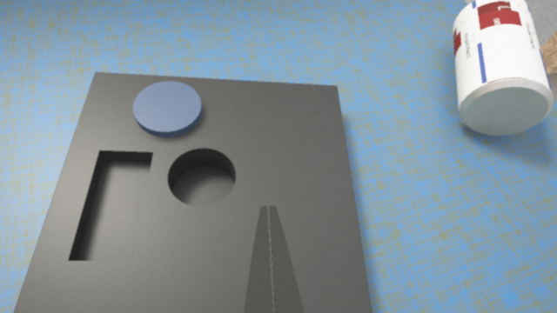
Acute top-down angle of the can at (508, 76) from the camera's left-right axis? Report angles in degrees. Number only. 78
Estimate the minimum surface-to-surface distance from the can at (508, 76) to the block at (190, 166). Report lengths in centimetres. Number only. 10
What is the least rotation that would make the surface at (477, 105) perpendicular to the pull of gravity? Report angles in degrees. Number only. 90
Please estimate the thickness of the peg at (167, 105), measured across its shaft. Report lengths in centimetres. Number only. 5
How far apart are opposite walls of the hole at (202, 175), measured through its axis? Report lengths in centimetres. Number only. 4
